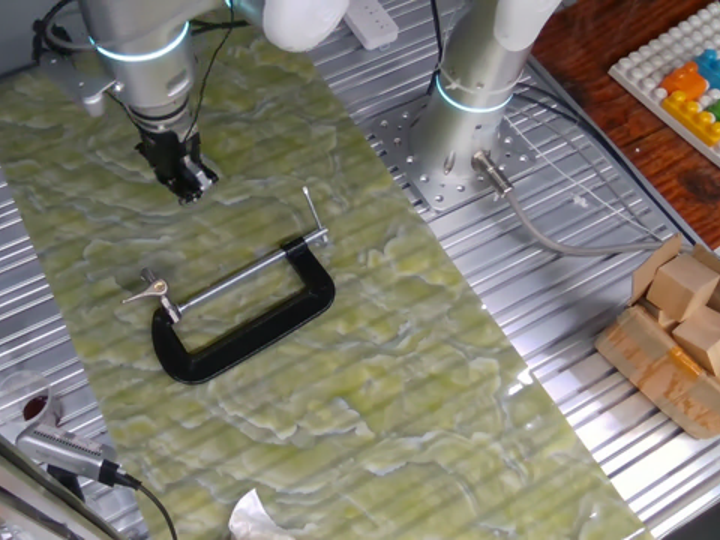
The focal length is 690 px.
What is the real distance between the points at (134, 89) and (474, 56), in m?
0.520
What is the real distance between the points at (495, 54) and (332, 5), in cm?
42.7
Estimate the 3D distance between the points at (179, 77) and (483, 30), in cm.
46.3
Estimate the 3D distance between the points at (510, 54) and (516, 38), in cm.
3.3
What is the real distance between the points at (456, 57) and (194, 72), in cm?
45.1
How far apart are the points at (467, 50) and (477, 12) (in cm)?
6.4
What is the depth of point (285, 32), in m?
0.626
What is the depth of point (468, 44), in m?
0.992
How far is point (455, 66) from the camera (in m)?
1.037
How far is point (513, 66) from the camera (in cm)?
101.1
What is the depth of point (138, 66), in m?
0.700
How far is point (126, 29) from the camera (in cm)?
64.5
